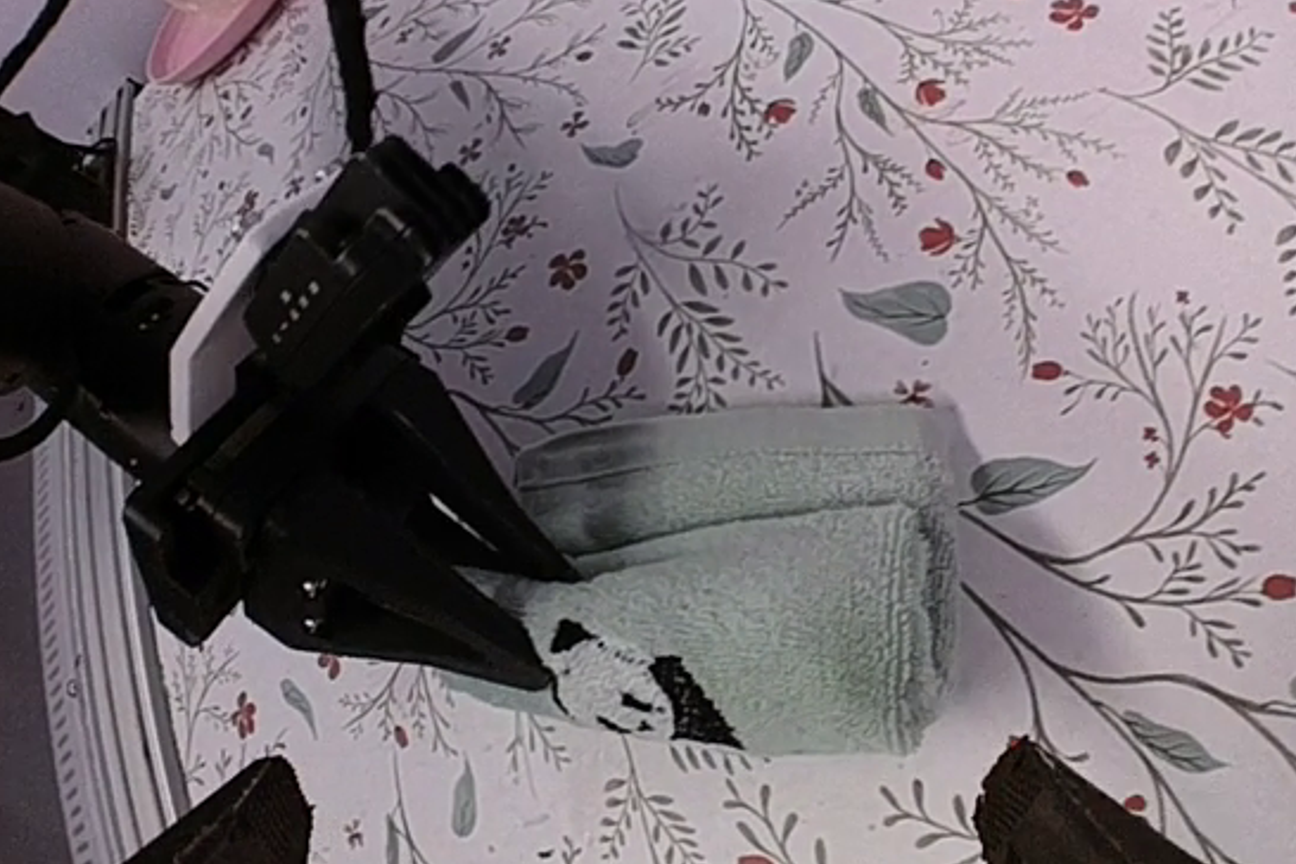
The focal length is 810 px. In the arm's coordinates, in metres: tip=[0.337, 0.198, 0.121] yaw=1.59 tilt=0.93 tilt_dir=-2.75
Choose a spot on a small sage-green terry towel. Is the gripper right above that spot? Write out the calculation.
Small sage-green terry towel: pixel (756, 573)
Going straight down, the gripper lands at: (821, 760)
Offset right in the picture ≈ -0.007 m
Offset up in the picture ≈ 0.042 m
Picture right, in the arm's axes = (cos(yaw), sin(yaw)) = (cos(1.59), sin(1.59)) = (-0.019, 1.000)
Picture up, in the arm's axes = (-sin(yaw), cos(yaw)) = (-1.000, -0.019)
Move = offset right × picture right + offset up × picture up = -0.007 × (-0.019, 1.000) + 0.042 × (-1.000, -0.019) = (-0.042, -0.008) m
Target = tip + move = (0.337, 0.198) + (-0.042, -0.008) = (0.295, 0.190) m
Length of the move = √((-0.042)² + (-0.008)²) = 0.043 m
Lined up (within 0.02 m)? 0.043 ≥ 0.02, so no
